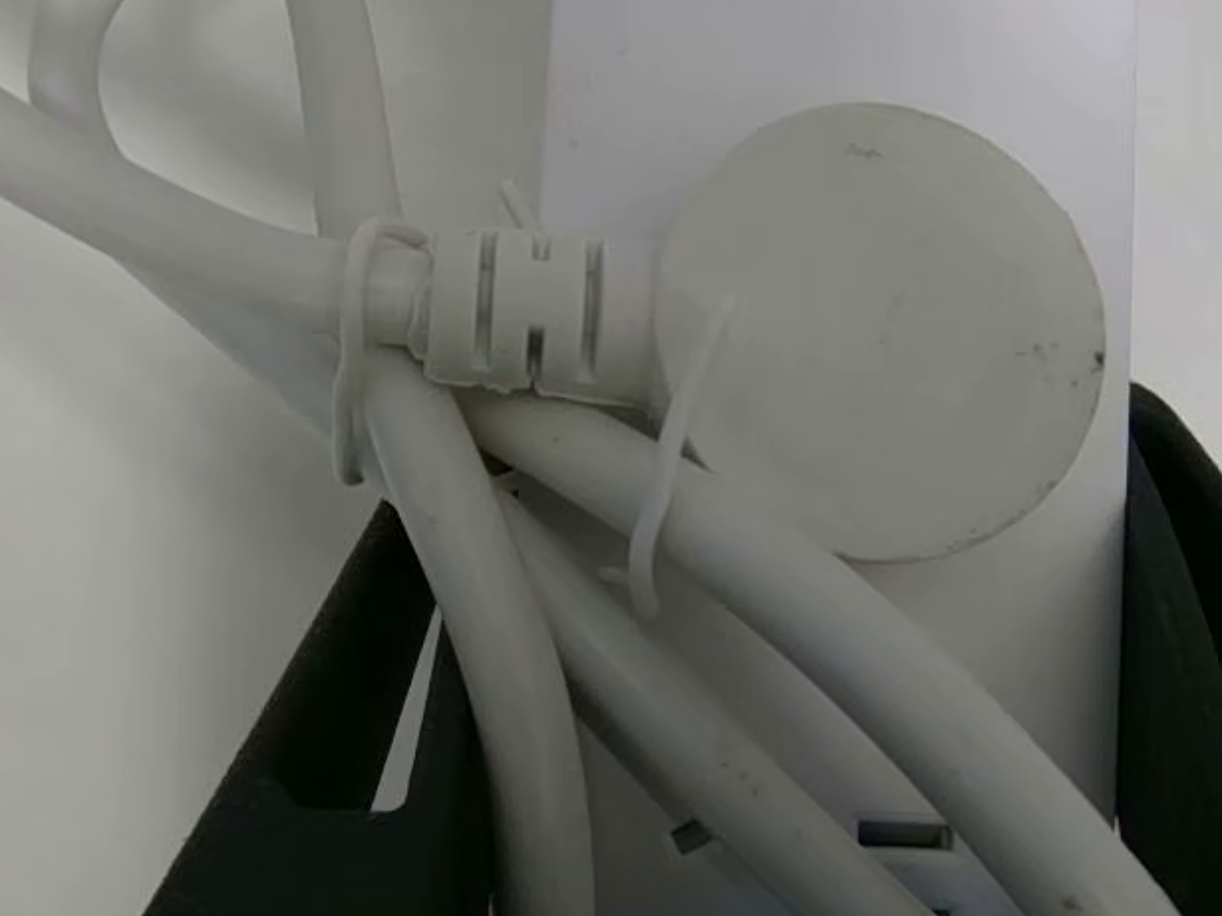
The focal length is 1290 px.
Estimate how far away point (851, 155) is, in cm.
9.9
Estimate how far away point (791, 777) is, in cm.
10.3
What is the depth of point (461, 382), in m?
0.096
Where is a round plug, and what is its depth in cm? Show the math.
Position in the image: (883, 330)
Edges: (690, 197), (1073, 456)
Size in pixels = √((1073 − 690)² + (456 − 197)²) = 462 px
True size ≈ 3.5 cm
Distance from the camera = focal length × true size ÷ size in pixels = 1290 × 3.5 ÷ 462 = 9.8 cm
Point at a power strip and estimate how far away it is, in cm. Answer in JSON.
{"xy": [853, 2], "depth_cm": 11.2}
